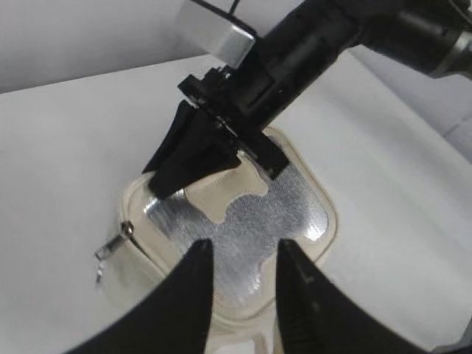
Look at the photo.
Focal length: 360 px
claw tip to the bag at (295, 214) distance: 22 cm.
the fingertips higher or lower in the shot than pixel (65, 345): Higher.
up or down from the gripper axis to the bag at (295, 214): Down.
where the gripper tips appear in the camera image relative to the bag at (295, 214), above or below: Below.
